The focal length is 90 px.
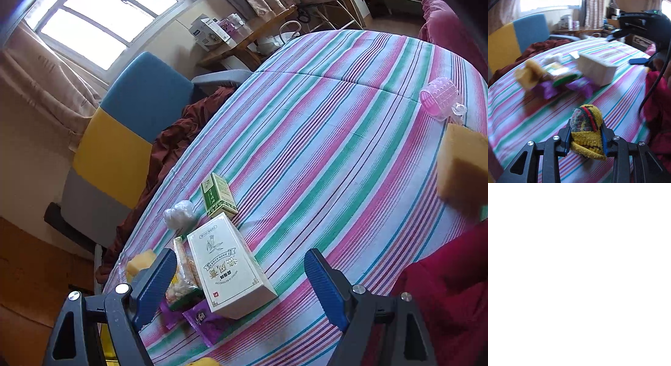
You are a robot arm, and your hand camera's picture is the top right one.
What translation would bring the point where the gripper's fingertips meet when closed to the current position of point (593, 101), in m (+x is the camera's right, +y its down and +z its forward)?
(0.021, -0.023, 0.059)

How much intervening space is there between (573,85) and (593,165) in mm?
156

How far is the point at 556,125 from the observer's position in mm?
151

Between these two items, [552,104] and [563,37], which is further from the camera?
[563,37]

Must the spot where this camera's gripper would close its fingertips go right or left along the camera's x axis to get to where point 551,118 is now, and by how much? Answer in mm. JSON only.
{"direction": "left", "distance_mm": 65}

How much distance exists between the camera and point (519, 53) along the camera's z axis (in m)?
0.67

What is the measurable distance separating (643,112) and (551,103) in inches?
8.38

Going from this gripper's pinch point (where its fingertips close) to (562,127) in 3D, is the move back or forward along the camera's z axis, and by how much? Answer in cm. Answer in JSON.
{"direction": "forward", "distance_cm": 2.0}

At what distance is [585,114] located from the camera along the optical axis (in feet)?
0.31

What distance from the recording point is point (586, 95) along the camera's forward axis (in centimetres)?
16.8

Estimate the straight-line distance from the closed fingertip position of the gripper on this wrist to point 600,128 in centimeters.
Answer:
3.8

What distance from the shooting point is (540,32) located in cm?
71.7

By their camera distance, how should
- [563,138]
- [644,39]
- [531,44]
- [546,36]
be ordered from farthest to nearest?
[644,39] > [546,36] > [531,44] > [563,138]

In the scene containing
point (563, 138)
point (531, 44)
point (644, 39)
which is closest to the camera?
point (563, 138)

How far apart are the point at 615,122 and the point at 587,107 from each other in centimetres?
8.5

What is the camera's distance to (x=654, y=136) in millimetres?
111

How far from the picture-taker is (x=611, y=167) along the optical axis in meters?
0.09

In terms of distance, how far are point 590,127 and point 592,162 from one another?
74mm

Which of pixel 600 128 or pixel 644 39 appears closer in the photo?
pixel 600 128

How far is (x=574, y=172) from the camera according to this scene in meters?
0.09

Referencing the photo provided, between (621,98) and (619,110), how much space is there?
0.04m

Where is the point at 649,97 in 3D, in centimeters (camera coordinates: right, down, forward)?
(16.6, 1.2, 15.7)

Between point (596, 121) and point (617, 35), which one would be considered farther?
point (617, 35)

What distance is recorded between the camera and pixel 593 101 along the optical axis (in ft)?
0.61

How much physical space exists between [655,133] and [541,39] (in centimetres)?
110.8

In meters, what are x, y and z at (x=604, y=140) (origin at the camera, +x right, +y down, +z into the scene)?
(0.024, 0.048, 0.072)

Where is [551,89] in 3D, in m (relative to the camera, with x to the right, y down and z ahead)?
(-0.057, -0.005, 0.175)
